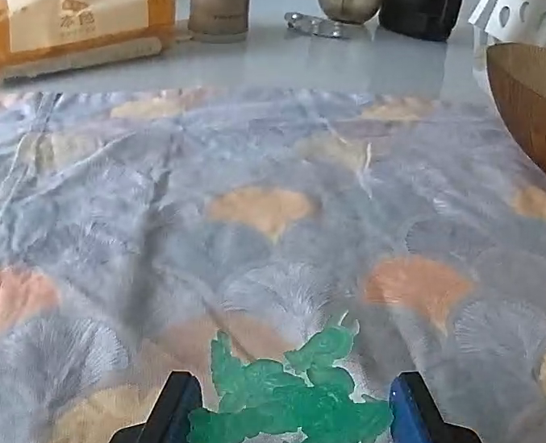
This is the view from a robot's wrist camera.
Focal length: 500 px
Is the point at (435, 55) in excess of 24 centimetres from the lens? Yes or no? yes
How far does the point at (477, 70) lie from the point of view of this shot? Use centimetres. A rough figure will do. roughly 57 centimetres
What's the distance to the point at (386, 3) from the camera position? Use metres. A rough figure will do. roughly 0.67 metres
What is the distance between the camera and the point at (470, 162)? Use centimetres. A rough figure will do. roughly 34 centimetres
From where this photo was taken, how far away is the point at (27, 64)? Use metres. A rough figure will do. roughly 0.40 metres
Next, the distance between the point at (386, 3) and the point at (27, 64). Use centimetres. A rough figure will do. roughly 51 centimetres
